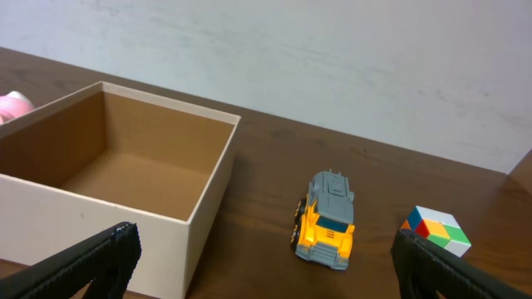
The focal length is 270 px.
**Sweeping the pink toy farther from the colourful puzzle cube at (433, 223): fingers go on which side of the pink toy, right or left, in the camera view?**
right

**If I widen the canvas only on the side opposite where the pink toy lies relative to the gripper, do I extend the left or right edge?**
right

**With y measured downward from the top of the image, whose center has the higher y number, the colourful puzzle cube at (433, 223) or the pink toy?**
the colourful puzzle cube

**Which side edge, right or left, could the colourful puzzle cube at (433, 223) reach with the shorter sideways trip?**
right

